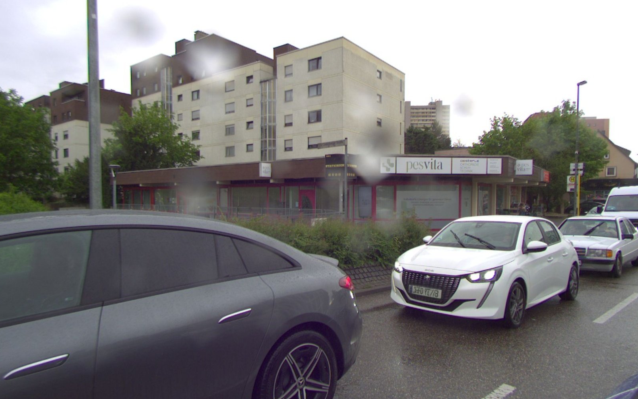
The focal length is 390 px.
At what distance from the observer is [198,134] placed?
45463 mm

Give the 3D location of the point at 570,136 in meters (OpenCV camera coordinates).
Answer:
(25.64, -6.20, 42.12)

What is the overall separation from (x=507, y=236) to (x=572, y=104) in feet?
166

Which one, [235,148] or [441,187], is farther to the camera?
[235,148]

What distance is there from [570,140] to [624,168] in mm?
33770

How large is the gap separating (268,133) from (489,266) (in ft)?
139

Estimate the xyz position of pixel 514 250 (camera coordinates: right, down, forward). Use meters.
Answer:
(2.66, 0.67, 5.54)

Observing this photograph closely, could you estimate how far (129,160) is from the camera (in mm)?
37083

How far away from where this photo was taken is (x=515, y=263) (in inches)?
209

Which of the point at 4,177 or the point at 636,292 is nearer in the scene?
the point at 636,292

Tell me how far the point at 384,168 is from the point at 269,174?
7374 millimetres

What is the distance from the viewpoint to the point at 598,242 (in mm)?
9597

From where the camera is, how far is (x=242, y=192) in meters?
27.9

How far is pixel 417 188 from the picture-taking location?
22292 mm

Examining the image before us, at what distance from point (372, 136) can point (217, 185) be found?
22394 millimetres

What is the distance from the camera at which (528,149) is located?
40.3 m

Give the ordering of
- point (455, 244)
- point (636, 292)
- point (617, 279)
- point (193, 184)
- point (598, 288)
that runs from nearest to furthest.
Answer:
point (455, 244) → point (636, 292) → point (598, 288) → point (617, 279) → point (193, 184)

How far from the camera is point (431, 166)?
20859 mm

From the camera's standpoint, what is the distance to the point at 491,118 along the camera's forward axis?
154ft

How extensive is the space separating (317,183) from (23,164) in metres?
30.2

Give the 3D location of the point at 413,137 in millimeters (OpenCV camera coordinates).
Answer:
(16440, -10465, 70682)

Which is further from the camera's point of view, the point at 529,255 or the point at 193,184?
the point at 193,184

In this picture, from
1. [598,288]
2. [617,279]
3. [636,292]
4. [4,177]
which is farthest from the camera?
[4,177]
